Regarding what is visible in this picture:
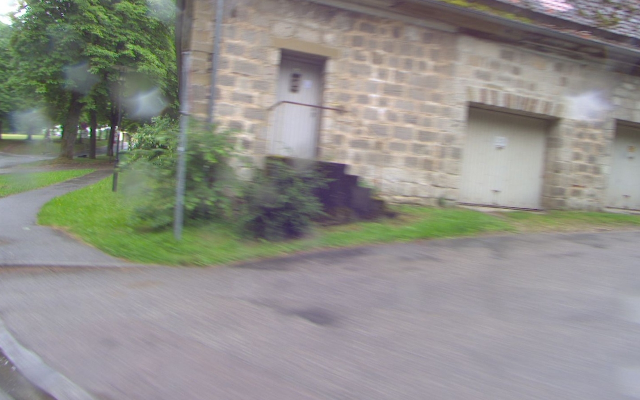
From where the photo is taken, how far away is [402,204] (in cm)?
926

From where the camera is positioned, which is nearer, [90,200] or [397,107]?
[397,107]

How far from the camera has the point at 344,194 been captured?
767cm

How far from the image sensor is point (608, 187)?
1128 cm

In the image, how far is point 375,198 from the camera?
8.98 m

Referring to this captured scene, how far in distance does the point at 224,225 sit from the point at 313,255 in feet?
6.95

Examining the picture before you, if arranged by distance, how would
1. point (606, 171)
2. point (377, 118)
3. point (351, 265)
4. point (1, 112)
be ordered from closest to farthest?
point (351, 265)
point (377, 118)
point (606, 171)
point (1, 112)

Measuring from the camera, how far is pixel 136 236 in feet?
23.1

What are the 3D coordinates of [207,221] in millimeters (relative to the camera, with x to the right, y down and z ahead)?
(-1977, 360, 7786)

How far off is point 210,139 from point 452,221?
14.8 feet

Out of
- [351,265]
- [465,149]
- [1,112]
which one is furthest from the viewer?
[1,112]

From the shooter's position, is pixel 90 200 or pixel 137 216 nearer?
pixel 137 216

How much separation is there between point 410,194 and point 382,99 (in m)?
2.02

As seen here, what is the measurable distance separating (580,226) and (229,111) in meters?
7.45

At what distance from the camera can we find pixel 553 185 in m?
10.7

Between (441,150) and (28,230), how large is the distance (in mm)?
7934

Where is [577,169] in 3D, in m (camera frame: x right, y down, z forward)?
(6.35, -0.74, 10.76)

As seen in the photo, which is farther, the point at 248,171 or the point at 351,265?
the point at 248,171

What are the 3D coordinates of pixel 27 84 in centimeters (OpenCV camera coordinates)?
(-1490, -569, 2270)

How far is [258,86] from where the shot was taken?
8334 millimetres

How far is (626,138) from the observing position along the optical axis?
1192 cm

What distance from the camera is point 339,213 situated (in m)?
7.67

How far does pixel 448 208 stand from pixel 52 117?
28502 millimetres
